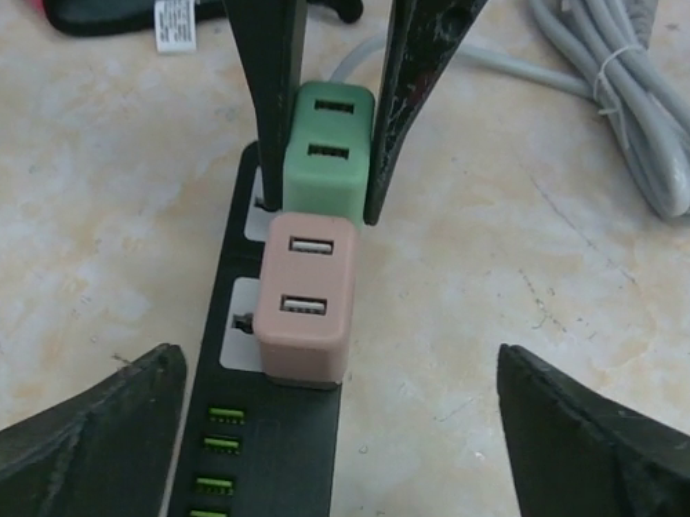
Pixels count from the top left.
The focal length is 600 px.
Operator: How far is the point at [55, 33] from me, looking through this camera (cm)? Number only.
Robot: 32.5
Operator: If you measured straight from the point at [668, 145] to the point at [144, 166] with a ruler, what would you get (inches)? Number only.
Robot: 9.2
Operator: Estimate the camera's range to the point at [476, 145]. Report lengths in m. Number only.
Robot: 0.288
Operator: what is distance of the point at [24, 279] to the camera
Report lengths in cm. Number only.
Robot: 24.9
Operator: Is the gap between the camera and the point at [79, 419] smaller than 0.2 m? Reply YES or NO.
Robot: YES
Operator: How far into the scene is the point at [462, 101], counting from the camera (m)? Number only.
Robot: 0.302
